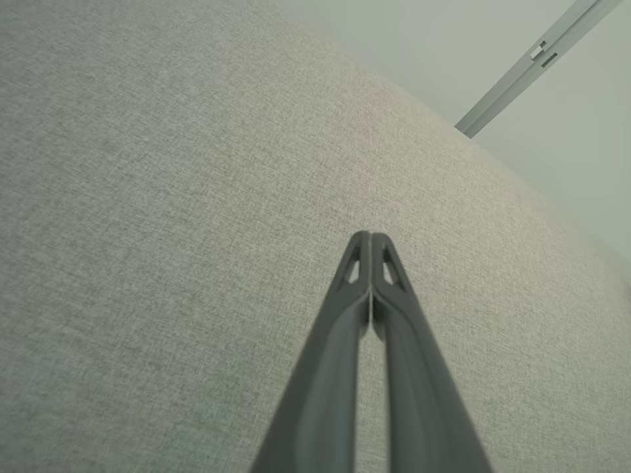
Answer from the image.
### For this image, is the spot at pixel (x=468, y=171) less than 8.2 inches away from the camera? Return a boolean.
false

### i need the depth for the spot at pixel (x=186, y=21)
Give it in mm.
From the lens, the spot at pixel (x=186, y=21) is about 254 millimetres away.

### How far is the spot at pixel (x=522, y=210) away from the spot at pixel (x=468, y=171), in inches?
The distance of the spot at pixel (x=522, y=210) from the spot at pixel (x=468, y=171) is about 3.5 inches.

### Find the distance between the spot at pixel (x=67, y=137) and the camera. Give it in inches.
Along the camera's viewing axis, the spot at pixel (x=67, y=137) is 6.6 inches out.

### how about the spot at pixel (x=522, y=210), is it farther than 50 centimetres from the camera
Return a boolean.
false

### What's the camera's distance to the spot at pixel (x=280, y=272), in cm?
The distance between the lens and the spot at pixel (x=280, y=272) is 18.1 centimetres.

